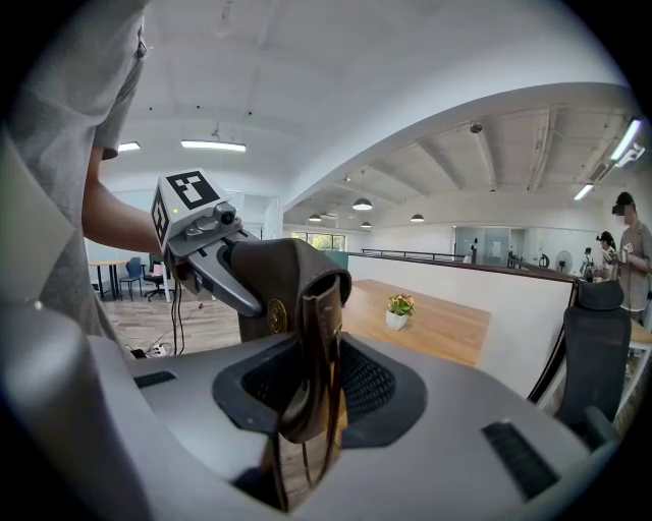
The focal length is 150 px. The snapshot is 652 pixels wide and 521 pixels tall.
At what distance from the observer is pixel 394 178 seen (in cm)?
451.7

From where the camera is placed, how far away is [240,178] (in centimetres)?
327.9

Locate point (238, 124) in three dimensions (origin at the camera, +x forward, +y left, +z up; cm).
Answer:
(210.1, 164.3, 247.4)

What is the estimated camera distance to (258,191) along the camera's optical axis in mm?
3599

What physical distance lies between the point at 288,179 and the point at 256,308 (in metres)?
4.422

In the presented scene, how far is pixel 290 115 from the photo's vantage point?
2.195 m

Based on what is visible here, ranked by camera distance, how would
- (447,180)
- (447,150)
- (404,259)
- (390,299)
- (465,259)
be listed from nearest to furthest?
(390,299), (404,259), (447,150), (447,180), (465,259)

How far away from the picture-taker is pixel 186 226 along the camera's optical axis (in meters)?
0.142

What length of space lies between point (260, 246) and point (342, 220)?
6.674 m

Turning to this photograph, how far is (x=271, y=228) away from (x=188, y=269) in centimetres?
428.0

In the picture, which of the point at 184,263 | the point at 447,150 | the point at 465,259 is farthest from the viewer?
the point at 465,259

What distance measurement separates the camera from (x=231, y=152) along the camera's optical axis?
9.138 ft

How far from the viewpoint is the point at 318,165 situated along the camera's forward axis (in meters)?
2.485

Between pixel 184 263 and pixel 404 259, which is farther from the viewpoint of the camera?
pixel 404 259

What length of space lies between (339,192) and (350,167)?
4137mm

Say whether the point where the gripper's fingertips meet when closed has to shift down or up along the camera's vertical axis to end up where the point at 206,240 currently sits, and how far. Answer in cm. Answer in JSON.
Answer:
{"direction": "up", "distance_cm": 7.3}

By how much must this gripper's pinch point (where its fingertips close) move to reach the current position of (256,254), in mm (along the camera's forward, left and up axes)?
(29, 59, 55)

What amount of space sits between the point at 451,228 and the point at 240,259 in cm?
689.9

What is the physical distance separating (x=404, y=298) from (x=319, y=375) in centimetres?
55.4

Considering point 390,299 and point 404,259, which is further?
point 404,259

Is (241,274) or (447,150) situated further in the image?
(447,150)

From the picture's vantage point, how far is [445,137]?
100.84 inches

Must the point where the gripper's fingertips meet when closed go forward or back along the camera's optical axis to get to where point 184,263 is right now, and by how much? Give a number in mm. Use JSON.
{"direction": "forward", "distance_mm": 43}

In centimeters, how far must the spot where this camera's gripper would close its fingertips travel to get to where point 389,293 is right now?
105.3

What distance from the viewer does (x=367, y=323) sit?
620 millimetres

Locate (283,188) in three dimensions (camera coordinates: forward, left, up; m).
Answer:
(3.920, 1.184, 1.870)

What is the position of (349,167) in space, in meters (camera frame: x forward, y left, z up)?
(1.971, -0.318, 1.260)
